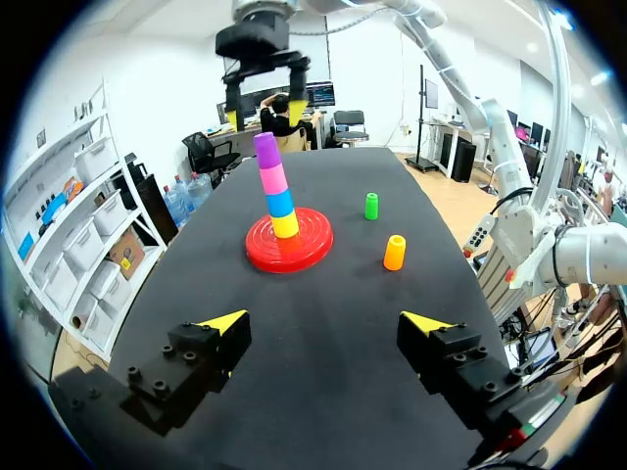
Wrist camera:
Order point 484,247 and point 248,370 by distance to the camera: which is closest? -> point 248,370
how far apart point 287,222 and point 248,370
Use millimetres. No need to be exact. -> 250 mm
what depth is point 287,222 at
Use millimetres. No need to be exact. -> 363 mm
How far off is point 484,247 from point 213,131, in millimetres? No need to be exact. -> 3458 mm
Guess how far point 318,320 is from the lens. Use millimetres. No need to be exact. -> 270 mm
distance camera point 213,131
Use millimetres. No need to be exact. -> 2351 mm
